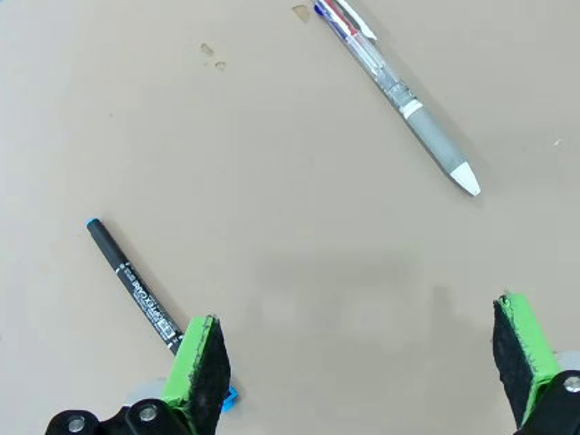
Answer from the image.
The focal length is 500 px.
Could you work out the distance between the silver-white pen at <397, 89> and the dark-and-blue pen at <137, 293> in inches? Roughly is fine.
From the silver-white pen at <397, 89> to the dark-and-blue pen at <137, 293> it is 7 inches.
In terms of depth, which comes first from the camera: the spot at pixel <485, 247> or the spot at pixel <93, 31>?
Between the spot at pixel <485, 247> and the spot at pixel <93, 31>, the one more in the foreground is the spot at pixel <485, 247>.
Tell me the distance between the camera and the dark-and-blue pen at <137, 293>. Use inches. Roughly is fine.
The dark-and-blue pen at <137, 293> is at a depth of 11 inches.
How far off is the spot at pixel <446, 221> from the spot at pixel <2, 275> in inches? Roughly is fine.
The spot at pixel <2, 275> and the spot at pixel <446, 221> are 11 inches apart.
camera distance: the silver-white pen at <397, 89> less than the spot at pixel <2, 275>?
yes
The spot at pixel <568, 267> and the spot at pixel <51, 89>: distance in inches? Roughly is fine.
As the crow flies, the spot at pixel <568, 267> to the spot at pixel <51, 89> is 13 inches.
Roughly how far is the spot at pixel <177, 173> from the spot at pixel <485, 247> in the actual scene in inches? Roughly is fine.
A string stretched from the spot at pixel <177, 173> to the spot at pixel <485, 247> would measure 7 inches.
